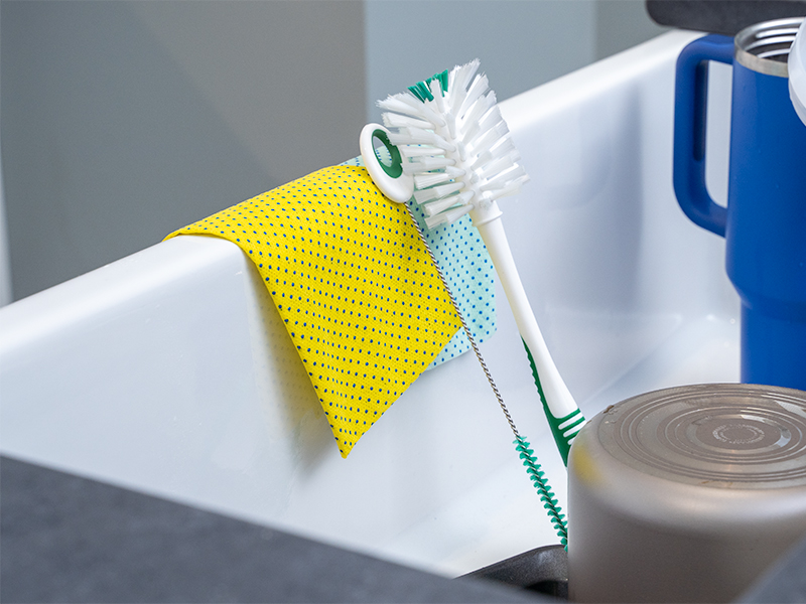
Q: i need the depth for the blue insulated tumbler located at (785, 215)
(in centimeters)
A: 104.6 cm.
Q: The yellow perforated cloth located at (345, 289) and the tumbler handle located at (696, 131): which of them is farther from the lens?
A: The tumbler handle.
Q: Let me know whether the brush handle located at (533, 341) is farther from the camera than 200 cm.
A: No.
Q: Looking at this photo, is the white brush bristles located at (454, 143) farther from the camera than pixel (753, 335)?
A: No.
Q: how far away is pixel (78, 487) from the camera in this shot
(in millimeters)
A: 603 mm.
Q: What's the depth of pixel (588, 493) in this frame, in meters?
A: 0.781 m.
